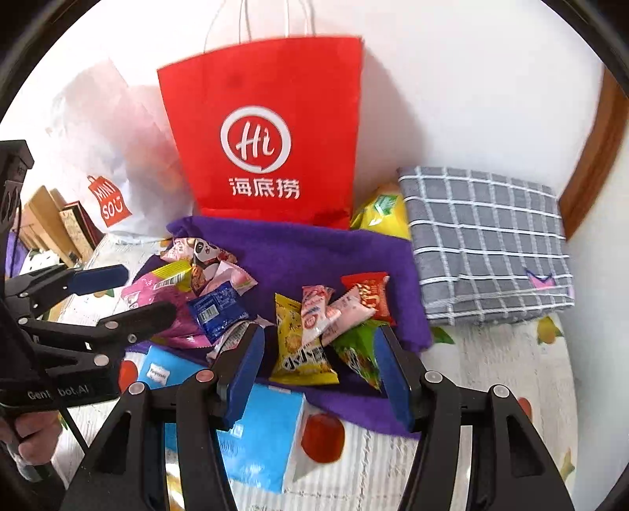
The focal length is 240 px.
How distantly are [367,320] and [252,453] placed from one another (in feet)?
0.51

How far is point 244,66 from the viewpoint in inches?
6.60

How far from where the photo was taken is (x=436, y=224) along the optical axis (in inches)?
11.36

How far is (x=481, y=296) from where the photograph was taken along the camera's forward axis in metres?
0.25

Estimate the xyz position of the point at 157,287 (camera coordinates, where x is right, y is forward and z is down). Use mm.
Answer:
(-167, 208, 21)

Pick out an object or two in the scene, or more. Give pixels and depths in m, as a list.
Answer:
- pink strawberry packet (315, 311): 0.197 m
- yellow packet (383, 210): 0.319 m

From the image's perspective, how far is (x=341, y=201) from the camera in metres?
0.29

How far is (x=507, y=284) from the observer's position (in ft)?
0.84

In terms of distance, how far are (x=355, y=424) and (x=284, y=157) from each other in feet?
0.94

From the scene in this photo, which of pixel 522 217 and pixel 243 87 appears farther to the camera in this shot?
pixel 522 217

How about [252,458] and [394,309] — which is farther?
[394,309]

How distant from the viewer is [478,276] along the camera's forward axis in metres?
0.26

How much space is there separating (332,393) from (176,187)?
34.7 centimetres

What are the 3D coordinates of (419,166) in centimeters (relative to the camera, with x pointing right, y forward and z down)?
(14.9, 31.8, -15.1)

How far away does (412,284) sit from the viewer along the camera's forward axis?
261 mm

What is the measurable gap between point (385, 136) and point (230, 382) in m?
0.36

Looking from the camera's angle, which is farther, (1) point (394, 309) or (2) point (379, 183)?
(2) point (379, 183)

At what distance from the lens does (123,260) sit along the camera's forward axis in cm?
32.8
